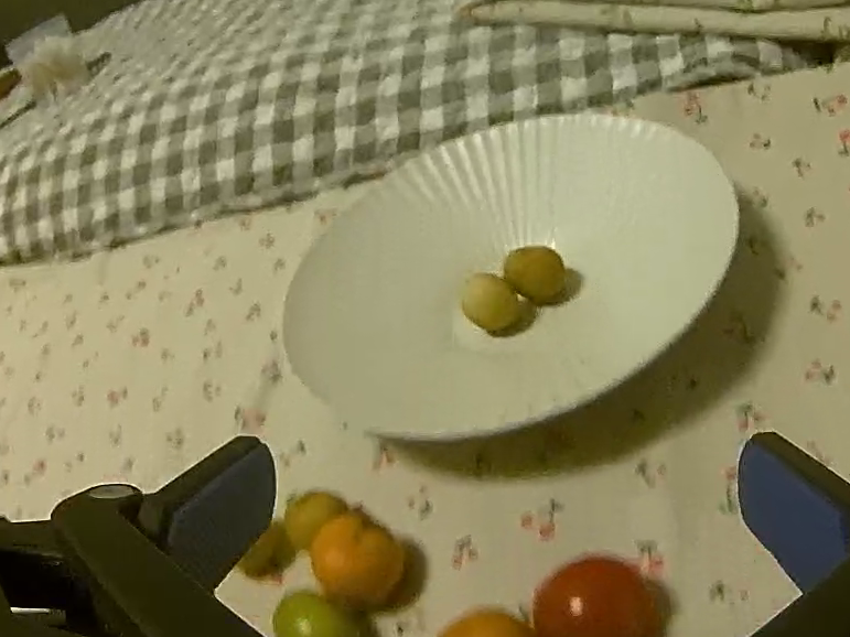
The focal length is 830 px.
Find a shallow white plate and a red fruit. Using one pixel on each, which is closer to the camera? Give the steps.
Shallow white plate: pixel (632, 200), depth ≈ 39.7 cm
Red fruit: pixel (595, 613), depth ≈ 23.3 cm
Compare the depths: 23.3 < 39.7
Answer: red fruit
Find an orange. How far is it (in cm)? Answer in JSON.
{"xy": [356, 558], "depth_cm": 27.8}
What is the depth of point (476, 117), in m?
0.505
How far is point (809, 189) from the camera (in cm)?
38.6
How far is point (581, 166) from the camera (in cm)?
42.4
